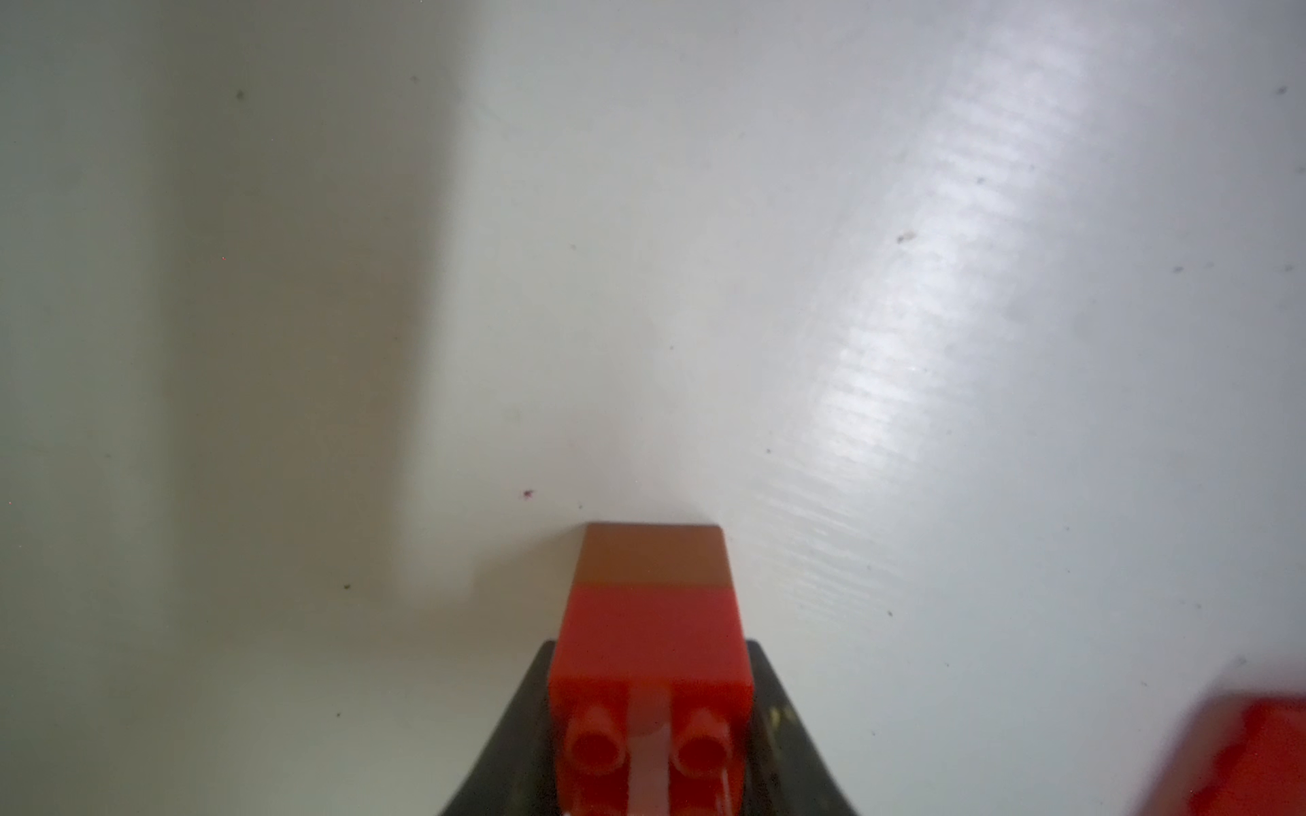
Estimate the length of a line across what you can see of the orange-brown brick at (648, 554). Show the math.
Physical span ≈ 3.0 cm
Opposite edges: (580, 554), (727, 556)
Span in pixels = √((727 − 580)² + (556 − 554)²) = 147 px
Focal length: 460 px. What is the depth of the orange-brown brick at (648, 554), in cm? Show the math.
Distance = focal length × physical span / span in pixels = 460 × 3.0 / 147 = 9.4 cm
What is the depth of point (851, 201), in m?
0.078
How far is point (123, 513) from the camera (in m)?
0.103
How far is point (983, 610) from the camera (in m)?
0.106
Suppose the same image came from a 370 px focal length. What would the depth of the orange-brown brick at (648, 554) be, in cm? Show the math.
Distance = focal length × physical span / span in pixels = 370 × 3.0 / 147 = 7.6 cm
